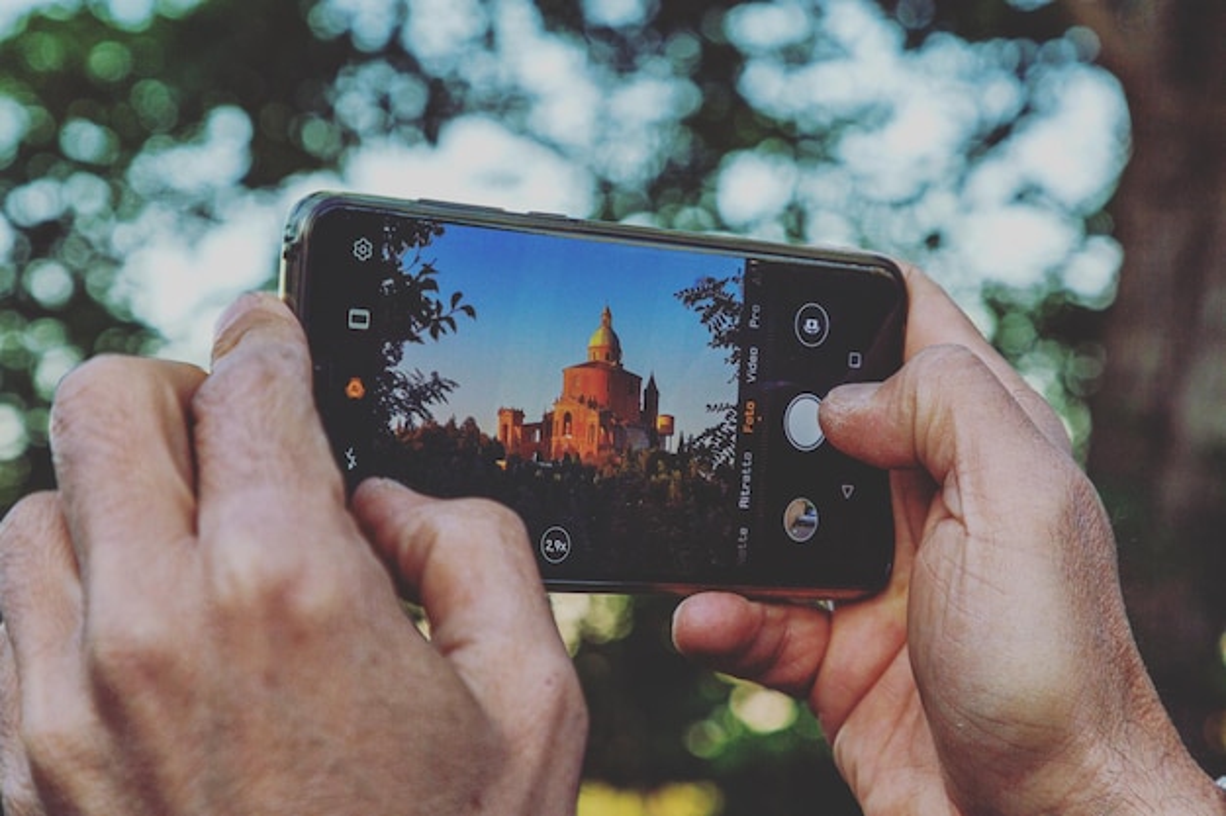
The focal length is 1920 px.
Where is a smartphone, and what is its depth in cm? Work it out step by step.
Pixel: (606, 388)
Opposite edges: (282, 288), (888, 482)
Apparent span = √((888 − 282)² + (482 − 288)²) = 636 px
Actual span ≈ 15.6 cm
Distance = focal length × actual span ÷ apparent span = 1920 × 15.6 ÷ 636 = 47.1 cm
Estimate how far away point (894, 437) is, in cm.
46.0
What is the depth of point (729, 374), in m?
0.487
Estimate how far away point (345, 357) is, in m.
0.442
